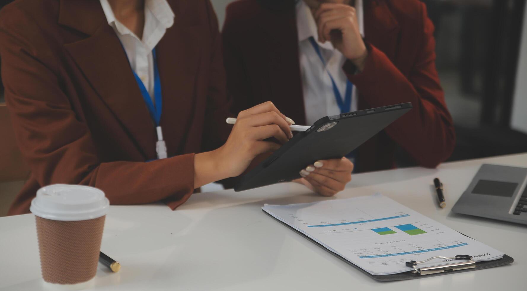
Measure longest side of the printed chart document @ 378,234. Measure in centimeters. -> 32.9 cm
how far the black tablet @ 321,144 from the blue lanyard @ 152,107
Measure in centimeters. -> 37.4 cm
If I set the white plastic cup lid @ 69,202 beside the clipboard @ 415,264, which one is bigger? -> The clipboard
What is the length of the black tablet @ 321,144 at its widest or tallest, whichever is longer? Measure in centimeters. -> 27.7 cm
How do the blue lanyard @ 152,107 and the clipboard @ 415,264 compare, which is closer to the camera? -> The clipboard
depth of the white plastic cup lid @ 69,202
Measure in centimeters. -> 81.4 cm
